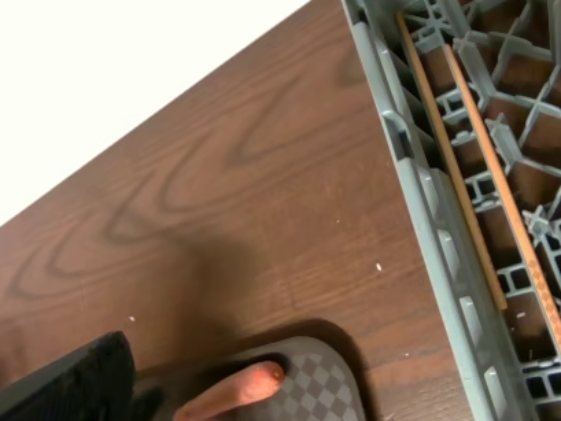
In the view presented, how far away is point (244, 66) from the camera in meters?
0.460

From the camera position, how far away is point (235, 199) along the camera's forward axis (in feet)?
1.461

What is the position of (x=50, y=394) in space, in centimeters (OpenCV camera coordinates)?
(-3.6, 2.9, 7.5)

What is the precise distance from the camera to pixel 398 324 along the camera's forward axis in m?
0.336

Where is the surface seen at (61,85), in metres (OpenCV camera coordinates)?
(-0.204, -0.118, 0.446)

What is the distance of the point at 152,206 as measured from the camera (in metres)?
0.511

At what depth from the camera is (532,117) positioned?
0.282 m

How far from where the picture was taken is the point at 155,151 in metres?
0.521

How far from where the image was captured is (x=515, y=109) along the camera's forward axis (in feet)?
0.970

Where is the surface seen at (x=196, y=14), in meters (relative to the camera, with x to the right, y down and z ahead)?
(-0.072, -0.173, 0.402)

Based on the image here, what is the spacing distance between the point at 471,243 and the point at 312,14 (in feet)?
0.874

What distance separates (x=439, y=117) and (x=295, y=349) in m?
0.223

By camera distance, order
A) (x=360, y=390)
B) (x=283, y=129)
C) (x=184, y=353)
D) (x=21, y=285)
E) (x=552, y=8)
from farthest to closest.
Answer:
(x=21, y=285)
(x=184, y=353)
(x=283, y=129)
(x=360, y=390)
(x=552, y=8)

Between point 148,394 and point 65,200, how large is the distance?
0.278 metres

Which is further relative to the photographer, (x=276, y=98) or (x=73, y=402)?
(x=276, y=98)

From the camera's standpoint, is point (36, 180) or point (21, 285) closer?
point (36, 180)

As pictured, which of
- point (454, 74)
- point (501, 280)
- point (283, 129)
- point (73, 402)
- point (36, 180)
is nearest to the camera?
point (73, 402)

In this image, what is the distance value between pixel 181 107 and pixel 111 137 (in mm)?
104

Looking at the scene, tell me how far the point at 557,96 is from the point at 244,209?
0.925ft

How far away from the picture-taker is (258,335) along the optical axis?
16.15 inches

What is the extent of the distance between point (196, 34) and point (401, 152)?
0.263 meters

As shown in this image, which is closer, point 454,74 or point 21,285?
point 454,74

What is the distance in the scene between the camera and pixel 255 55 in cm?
45.3
